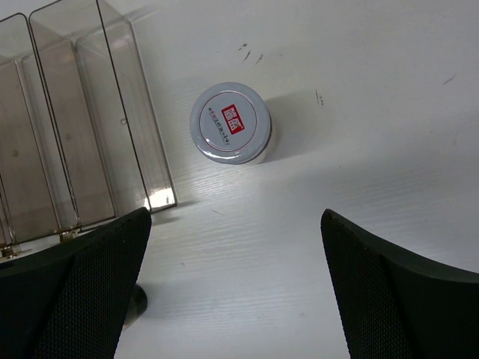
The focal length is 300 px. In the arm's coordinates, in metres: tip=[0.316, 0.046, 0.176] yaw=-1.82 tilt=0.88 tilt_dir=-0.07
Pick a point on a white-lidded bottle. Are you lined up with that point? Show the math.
White-lidded bottle: pixel (230, 120)
Going straight down, the gripper lands at: (274, 194)
Error right in the picture ~ -0.021 m
Error up in the picture ~ 0.061 m
Picture right, in the arm's axes = (cos(yaw), sin(yaw)) = (cos(-1.82), sin(-1.82)) = (-0.247, -0.969)
Picture up, in the arm's axes = (-sin(yaw), cos(yaw)) = (0.969, -0.247)
Move = error right * picture right + error up * picture up = -0.021 * (-0.247, -0.969) + 0.061 * (0.969, -0.247) = (0.064, 0.005) m
Target = tip + move = (0.316, 0.046) + (0.064, 0.005) = (0.380, 0.051) m
Length of the move = sqrt(0.064**2 + 0.005**2) = 0.064 m
Lined up (within 0.02 m)? 0.064 >= 0.02, so no
